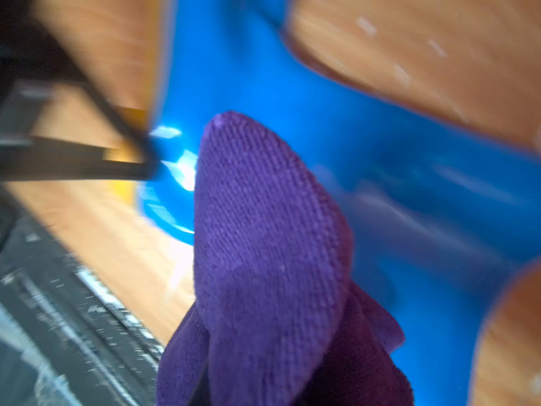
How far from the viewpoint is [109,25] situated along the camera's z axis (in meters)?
0.21

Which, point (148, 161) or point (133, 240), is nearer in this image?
point (148, 161)

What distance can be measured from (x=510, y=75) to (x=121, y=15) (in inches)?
12.84

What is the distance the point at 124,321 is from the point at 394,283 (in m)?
0.25

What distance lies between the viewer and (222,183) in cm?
6.7

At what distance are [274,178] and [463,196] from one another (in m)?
0.17

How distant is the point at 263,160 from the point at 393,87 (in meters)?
0.16

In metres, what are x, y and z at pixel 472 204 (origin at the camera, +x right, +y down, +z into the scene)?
(0.137, 0.001, 0.172)

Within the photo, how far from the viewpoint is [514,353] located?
0.565 feet

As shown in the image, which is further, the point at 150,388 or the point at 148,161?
the point at 150,388

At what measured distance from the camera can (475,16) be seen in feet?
0.56

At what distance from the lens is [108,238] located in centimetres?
22.4

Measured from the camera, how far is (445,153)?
6.85 inches

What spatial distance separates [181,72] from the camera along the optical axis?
0.552 ft

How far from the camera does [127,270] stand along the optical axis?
0.726ft

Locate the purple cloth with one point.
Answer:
(264,246)

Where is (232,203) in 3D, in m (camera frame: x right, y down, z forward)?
(-0.011, 0.000, 0.066)

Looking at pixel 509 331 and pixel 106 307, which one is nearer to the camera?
pixel 509 331
